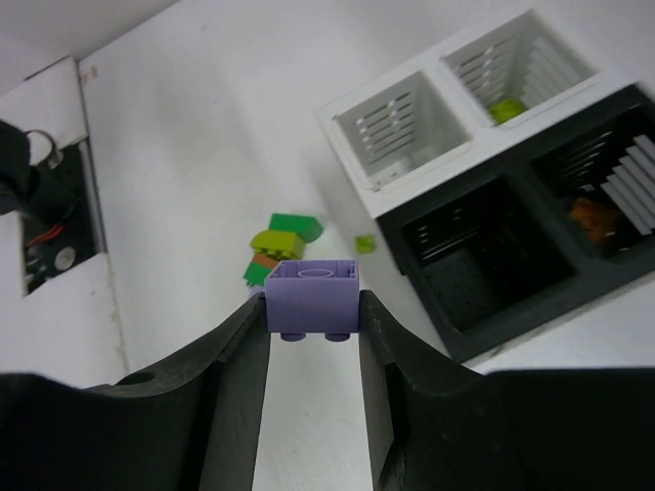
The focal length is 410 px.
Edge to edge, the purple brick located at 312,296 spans 1.2in.
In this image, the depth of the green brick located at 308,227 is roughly 15.7in.
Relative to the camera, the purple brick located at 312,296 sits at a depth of 5.3in.
